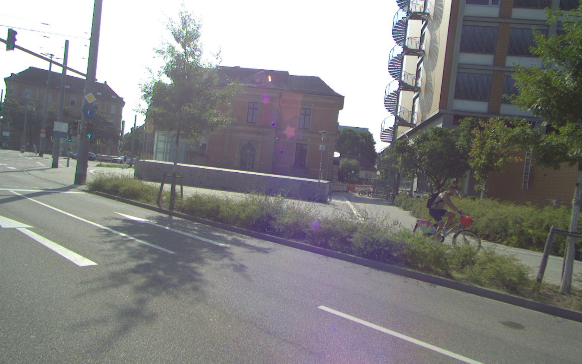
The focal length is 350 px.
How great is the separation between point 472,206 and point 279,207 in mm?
9041

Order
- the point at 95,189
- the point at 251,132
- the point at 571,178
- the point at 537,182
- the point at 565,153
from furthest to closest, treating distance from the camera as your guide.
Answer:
the point at 251,132 > the point at 537,182 > the point at 571,178 > the point at 95,189 > the point at 565,153

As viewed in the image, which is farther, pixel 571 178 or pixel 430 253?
pixel 571 178

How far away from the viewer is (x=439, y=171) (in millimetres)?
25946

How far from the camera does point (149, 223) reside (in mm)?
9056

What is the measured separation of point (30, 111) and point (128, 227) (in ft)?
278

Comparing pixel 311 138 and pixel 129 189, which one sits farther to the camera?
pixel 311 138

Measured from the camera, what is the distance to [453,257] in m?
6.66

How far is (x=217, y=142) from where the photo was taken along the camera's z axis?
4220cm

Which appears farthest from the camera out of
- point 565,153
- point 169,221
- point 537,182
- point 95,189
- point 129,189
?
point 537,182

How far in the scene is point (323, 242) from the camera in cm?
831

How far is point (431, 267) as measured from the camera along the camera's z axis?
277 inches

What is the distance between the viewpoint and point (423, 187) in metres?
33.0

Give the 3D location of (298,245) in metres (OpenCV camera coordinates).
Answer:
(0.18, 1.45, 8.25)

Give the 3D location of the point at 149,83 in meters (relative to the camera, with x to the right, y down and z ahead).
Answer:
(-5.26, -3.53, 12.87)

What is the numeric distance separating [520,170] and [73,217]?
2507 cm

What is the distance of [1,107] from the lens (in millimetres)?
71557

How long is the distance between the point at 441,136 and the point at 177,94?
19664 mm

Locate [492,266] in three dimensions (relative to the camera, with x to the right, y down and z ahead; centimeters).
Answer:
(367, 148, 636)

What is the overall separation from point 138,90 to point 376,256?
9710 millimetres

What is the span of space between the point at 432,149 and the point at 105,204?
20117 mm

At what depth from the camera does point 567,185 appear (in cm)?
1884

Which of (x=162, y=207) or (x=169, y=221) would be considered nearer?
(x=169, y=221)
